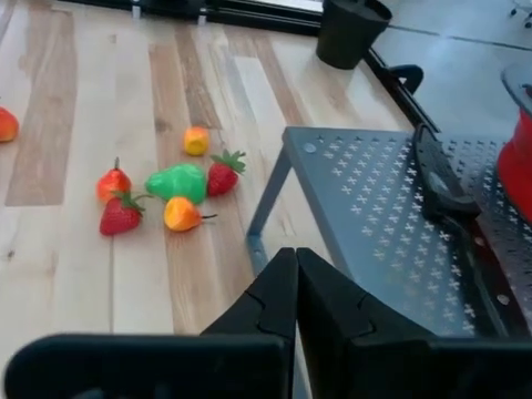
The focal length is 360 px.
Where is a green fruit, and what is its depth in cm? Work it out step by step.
Location: (176, 182)
Endpoints: (145, 183), (205, 183)
Apparent size = 205 − 145 = 60 px
Actual size ≈ 5.9 cm
Depth = focal length × actual size / apparent size = 360 × 5.9 / 60 = 35.4 cm
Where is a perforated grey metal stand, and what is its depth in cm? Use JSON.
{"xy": [388, 245], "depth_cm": 21.0}
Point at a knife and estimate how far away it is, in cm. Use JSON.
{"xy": [450, 206], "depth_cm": 22.4}
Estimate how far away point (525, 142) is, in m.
0.241
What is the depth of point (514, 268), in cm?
21.8
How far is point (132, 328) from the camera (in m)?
0.275
